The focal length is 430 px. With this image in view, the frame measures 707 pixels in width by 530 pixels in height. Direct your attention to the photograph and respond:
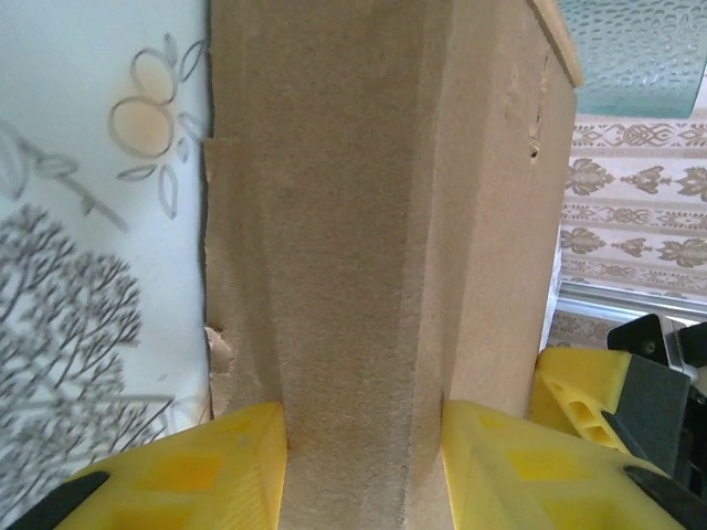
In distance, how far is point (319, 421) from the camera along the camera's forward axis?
0.299 feet

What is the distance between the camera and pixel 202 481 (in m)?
0.071

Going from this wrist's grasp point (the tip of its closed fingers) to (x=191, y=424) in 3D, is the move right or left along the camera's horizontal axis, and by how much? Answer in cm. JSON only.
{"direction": "left", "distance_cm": 4.2}

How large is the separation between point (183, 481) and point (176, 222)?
51 mm

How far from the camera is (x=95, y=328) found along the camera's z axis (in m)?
0.081

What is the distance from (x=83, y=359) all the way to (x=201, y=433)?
2.7cm

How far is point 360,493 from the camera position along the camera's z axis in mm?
90

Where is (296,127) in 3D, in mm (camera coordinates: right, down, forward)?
(-12, -26, 82)

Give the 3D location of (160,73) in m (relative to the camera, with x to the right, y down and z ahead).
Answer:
(-0.039, -0.038, 0.084)

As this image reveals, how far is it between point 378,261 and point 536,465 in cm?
4.4

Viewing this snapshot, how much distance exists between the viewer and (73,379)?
0.079 meters

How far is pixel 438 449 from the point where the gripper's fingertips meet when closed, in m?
0.018

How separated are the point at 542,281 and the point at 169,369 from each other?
0.157 meters

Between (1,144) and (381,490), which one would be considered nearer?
(1,144)

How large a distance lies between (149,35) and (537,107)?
0.347 feet

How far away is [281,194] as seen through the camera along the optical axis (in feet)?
0.280

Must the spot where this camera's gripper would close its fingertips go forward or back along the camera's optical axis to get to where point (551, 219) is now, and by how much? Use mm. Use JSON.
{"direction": "forward", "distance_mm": 87}

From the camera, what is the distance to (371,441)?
0.087 m

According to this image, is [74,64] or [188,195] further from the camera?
[188,195]

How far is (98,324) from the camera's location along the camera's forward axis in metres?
0.081

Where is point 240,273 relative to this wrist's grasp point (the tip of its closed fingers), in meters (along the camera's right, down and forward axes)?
(-0.027, -0.033, 0.001)

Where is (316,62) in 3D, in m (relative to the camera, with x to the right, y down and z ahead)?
(-0.007, -0.037, 0.078)

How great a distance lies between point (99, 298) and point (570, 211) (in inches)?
24.87

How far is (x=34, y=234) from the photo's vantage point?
0.230 ft
